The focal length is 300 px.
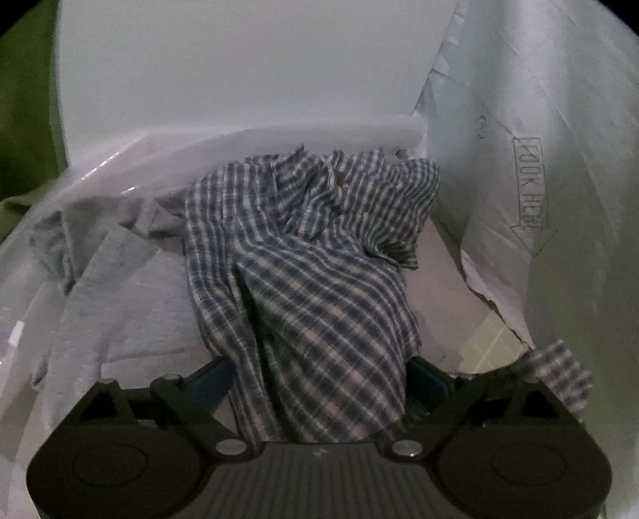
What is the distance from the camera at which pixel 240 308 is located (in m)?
0.162

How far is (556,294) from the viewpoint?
0.267 metres

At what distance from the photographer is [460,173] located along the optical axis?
0.313 meters

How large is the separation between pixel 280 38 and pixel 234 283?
0.643 ft

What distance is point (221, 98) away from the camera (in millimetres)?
193

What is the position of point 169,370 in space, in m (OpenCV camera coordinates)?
(-0.081, 0.042, 0.145)

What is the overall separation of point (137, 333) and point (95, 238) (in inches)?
2.55

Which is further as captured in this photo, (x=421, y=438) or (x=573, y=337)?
(x=573, y=337)

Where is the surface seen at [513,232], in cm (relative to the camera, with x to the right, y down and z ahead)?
(22.1, -7.0, 28.6)

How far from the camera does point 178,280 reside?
17.3cm

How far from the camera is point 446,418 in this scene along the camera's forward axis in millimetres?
71

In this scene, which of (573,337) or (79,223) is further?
(573,337)

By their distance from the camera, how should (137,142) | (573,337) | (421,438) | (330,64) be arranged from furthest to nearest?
(573,337)
(330,64)
(137,142)
(421,438)

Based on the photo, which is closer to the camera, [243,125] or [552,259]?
[243,125]

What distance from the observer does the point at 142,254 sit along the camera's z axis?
16.6 cm

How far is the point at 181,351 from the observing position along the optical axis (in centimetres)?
15.2

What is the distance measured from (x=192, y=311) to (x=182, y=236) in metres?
0.060

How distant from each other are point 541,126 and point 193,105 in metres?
0.330

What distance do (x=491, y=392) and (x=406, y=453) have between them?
0.148 feet

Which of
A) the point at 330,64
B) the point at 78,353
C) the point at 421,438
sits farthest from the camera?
the point at 330,64

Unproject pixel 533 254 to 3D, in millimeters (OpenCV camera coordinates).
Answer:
(242, -45, 276)

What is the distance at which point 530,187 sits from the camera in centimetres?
25.1

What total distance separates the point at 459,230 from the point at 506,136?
134mm
